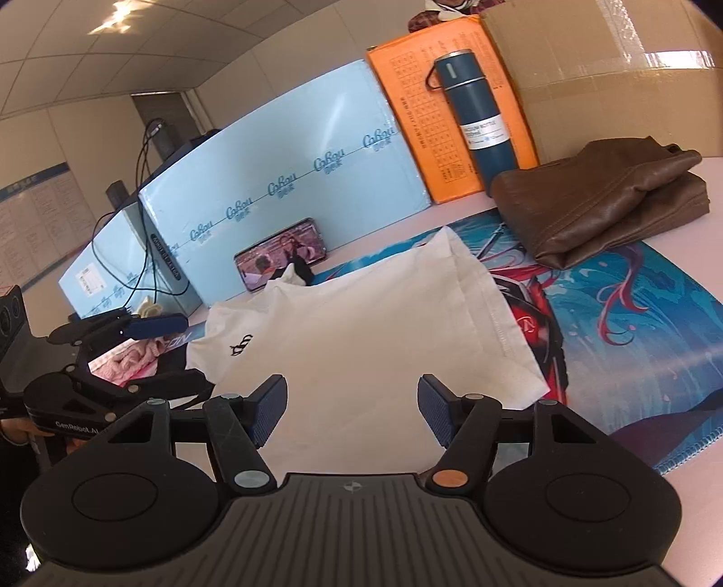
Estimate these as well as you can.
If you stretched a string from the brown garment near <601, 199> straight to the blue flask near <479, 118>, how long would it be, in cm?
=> My estimate is 25.2 cm.
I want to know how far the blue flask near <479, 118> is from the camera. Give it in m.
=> The camera is 0.400 m from the blue flask near <479, 118>.
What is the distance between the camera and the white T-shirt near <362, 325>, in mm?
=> It's roughly 313 mm from the lens.
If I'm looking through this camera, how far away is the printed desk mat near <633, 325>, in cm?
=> Around 16.0 cm.
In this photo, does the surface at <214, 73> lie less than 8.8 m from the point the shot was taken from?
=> Yes
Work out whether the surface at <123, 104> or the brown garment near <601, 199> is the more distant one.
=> My answer is the surface at <123, 104>.
